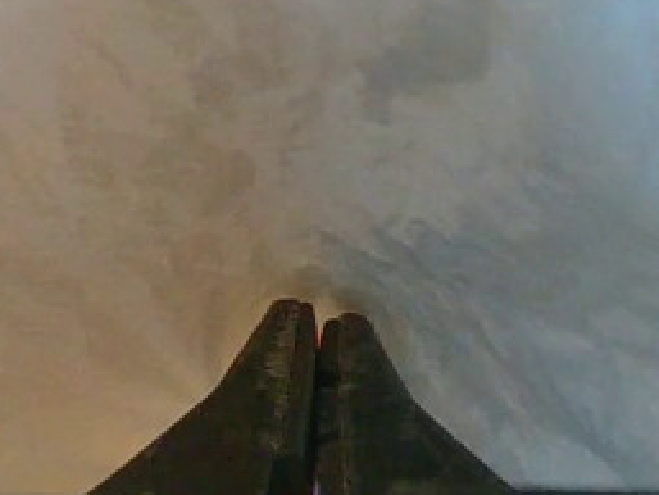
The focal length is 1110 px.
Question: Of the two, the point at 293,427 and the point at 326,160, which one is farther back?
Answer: The point at 326,160

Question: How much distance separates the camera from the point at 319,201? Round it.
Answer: 13 cm

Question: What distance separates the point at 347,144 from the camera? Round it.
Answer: 13 cm

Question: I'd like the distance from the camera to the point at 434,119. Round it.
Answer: 13 cm

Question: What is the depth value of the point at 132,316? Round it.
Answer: 14 cm

